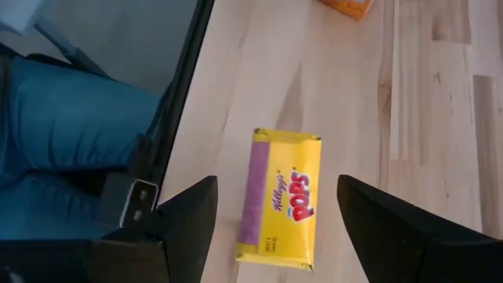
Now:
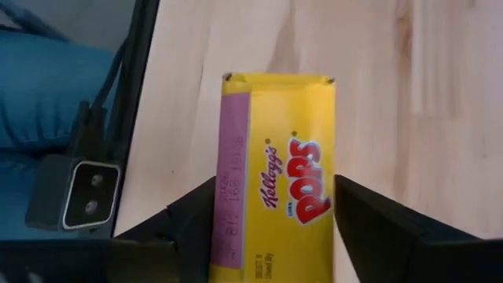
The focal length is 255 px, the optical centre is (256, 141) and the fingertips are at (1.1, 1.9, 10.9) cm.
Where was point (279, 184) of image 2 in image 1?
[283, 197]
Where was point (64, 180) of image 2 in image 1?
[124, 192]
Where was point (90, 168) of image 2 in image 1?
[140, 185]
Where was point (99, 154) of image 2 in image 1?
[145, 174]
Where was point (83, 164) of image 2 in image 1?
[137, 181]
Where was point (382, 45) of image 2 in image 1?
[367, 105]
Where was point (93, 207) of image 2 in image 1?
[138, 214]
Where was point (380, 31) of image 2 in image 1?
[366, 94]
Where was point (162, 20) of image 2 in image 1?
[199, 72]
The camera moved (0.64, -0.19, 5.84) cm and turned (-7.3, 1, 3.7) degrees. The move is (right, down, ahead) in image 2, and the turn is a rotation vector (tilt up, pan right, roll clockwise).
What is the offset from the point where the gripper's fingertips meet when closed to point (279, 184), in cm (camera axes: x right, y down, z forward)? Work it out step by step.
In image 1: (283, 197)
Lens distortion: small
With the camera's turn undone = (283, 197) rotated by (7.3, -1, -3.7) degrees = (280, 162)
Disparity in y = 162 - 184 = -22 px
Pixels from centre = 162 - 141 = 21 px
Depth = (focal length * move down - pixels from centre * move ahead) / disparity = (255 * (-0.19) - 21 * 5.84) / (-22) = (-48.45 - 122.64) / (-22) = -171.09 / (-22) = 7.8 cm
Right of the camera = (x - centre x) * depth / focal length = (279 - 256) * 7.8 / 255 = 0.7 cm
Down from the camera = (y - centre y) * depth / focal length = (184 - 141) * 7.8 / 255 = 1.3 cm
Offset = (right, down, depth) - fingertips = (0.7, 1.3, 7.8) - (1.1, 1.9, 10.9) = (-0.4, -0.6, -3.1) cm
Would closing now pinch that exact spot? maybe
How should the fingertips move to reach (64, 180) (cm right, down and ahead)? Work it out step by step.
In image 1: (124, 192)
Lens distortion: small
With the camera's turn undone = (124, 192) rotated by (7.3, -1, -3.7) degrees = (123, 168)
Disparity in x = 123 - 64 = 59 px
Pixels from centre = 123 - 256 = -133 px
Depth = (focal length * move right - pixels from centre * move ahead) / disparity = (255 * 0.64 - (-133) * 5.84) / 59 = (163.2 - (-776.72)) / 59 = 939.92 / 59 = 15.9 cm
Right of the camera = (x - centre x) * depth / focal length = (64 - 256) * 15.9 / 255 = -12.0 cm
Down from the camera = (y - centre y) * depth / focal length = (180 - 141) * 15.9 / 255 = 2.4 cm
Offset = (right, down, depth) - fingertips = (-12.0, 2.4, 15.9) - (1.1, 1.9, 10.9) = (-13.1, 0.5, 5.0) cm
Would closing now pinch that exact spot? no
